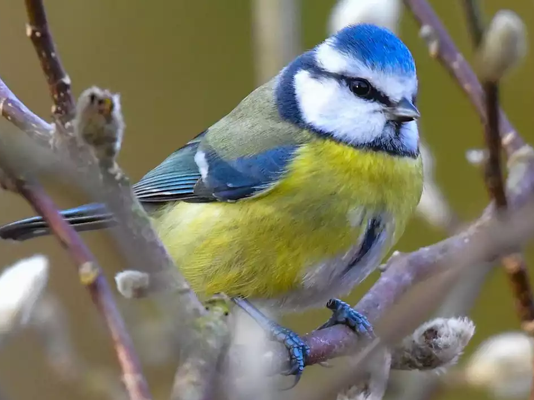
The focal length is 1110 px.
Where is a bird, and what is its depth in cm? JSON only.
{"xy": [292, 185], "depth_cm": 25.4}
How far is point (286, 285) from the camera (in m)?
0.251
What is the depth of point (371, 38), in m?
0.264
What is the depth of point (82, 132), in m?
0.153
